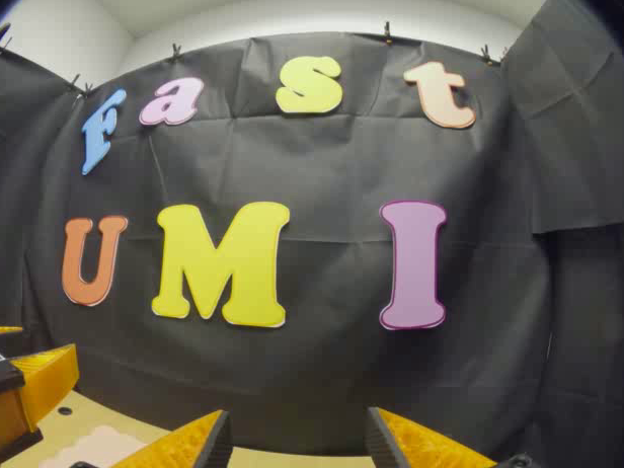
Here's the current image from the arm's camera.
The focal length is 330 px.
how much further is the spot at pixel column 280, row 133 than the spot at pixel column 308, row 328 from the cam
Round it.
Roughly 13 cm

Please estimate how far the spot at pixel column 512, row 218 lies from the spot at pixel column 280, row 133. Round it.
Roughly 69 cm

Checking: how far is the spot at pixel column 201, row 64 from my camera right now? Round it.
Roughly 104 cm

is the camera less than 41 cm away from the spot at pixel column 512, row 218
No

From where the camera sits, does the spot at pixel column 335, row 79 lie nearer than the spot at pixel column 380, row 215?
No

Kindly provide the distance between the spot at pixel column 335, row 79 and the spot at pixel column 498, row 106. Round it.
Roughly 51 cm

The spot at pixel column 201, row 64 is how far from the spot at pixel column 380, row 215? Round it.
Roughly 90 cm

